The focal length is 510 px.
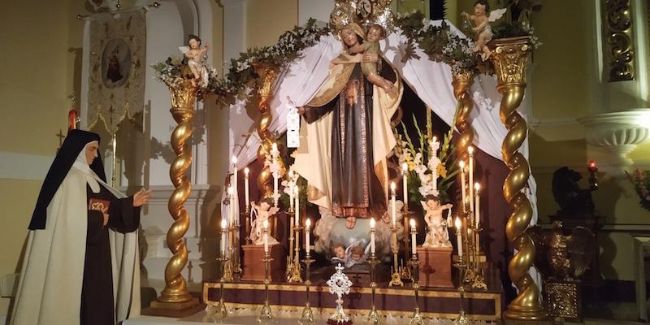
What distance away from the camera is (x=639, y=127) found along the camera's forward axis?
5.69 meters

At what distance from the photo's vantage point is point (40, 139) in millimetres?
5457

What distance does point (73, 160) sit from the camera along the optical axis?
12.7 feet

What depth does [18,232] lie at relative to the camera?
17.1ft

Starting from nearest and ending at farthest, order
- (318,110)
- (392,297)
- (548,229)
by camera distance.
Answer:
(392,297), (318,110), (548,229)

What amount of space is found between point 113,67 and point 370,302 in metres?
3.77

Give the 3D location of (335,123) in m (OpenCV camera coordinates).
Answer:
(0.09, -0.33, 4.30)

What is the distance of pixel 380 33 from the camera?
411 centimetres

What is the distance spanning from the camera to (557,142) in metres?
6.25

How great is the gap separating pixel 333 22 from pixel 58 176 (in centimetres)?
242

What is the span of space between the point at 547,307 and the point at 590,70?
138 inches

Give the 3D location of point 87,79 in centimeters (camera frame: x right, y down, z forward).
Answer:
(-255, -89, 549)

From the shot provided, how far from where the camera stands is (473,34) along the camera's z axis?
3.85m

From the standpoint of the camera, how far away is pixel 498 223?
4.21 metres

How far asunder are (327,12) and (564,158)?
11.1 feet

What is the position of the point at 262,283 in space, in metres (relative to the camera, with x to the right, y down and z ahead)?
(-0.48, 0.92, 3.89)

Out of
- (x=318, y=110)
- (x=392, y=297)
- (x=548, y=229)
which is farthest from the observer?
(x=548, y=229)

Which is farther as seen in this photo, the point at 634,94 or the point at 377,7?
the point at 634,94

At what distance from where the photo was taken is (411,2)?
6.74 m

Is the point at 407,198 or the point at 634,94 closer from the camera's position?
the point at 407,198

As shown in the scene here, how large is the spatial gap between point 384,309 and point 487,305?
0.70 m

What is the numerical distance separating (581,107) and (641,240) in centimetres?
172

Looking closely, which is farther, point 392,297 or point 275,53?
point 275,53
